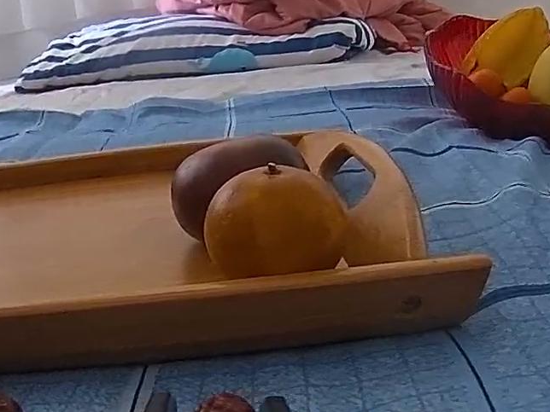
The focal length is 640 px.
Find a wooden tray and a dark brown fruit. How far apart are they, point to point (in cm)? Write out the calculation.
Wooden tray: at (50, 264), depth ≈ 30.1 cm
Dark brown fruit: at (202, 171), depth ≈ 28.4 cm
Difference in the image plane ≈ 8.5 cm
Depth difference = 30.1 - 28.4 = 1.7 cm
Total distance = √(difference in the image plane² + depth difference²) = √(8.5² + 1.7²) = 8.7 cm
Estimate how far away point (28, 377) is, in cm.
21.6
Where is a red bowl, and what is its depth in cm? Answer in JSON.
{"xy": [496, 118], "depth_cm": 49.1}
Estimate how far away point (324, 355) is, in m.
0.21
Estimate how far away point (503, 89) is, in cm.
50.2
